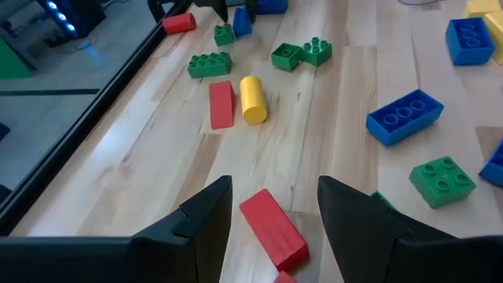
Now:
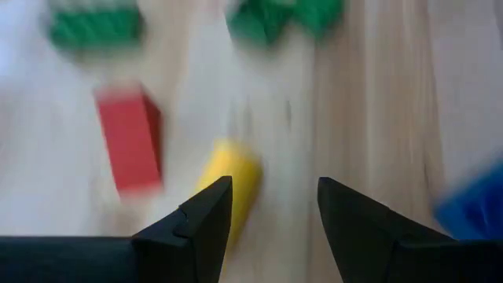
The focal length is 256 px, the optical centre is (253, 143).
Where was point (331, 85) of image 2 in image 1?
[321, 85]
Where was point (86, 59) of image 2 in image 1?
[202, 80]
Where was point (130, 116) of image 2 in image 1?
[223, 94]
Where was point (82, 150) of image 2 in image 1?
[196, 114]
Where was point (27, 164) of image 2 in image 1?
[170, 119]
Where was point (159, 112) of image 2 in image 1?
[235, 98]
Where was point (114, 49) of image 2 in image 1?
[216, 76]
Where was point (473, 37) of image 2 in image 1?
[399, 63]
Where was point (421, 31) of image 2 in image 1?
[372, 62]
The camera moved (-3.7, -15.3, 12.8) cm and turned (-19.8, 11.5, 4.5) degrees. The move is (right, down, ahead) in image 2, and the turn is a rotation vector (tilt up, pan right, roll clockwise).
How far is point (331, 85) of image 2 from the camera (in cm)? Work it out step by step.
Same point in image 1: (321, 85)
Lens distortion: small
With the camera's turn undone = (321, 85) rotated by (19.8, -11.5, -4.5) degrees = (265, -21)
Disparity in y = -21 − 85 = -106 px
Pixels from centre = -21 − 143 = -164 px
Depth = (focal length × move down − pixels from centre × move ahead) ÷ disparity = (256 × (-15.3) − (-164) × 12.8) ÷ (-106) = (-3916.8 − (-2099.2)) ÷ (-106) = -1817.6 ÷ (-106) = 17.1 cm
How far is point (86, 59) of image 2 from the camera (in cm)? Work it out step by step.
Same point in image 1: (202, 80)
Lens distortion: small
With the camera's turn undone = (202, 80) rotated by (19.8, -11.5, -4.5) degrees = (121, -29)
Disparity in y = -29 − 59 = -88 px
Pixels from centre = -29 − 143 = -172 px
Depth = (focal length × move down − pixels from centre × move ahead) ÷ disparity = (256 × (-15.3) − (-172) × 12.8) ÷ (-88) = (-3916.8 − (-2201.6)) ÷ (-88) = -1715.2 ÷ (-88) = 19.5 cm
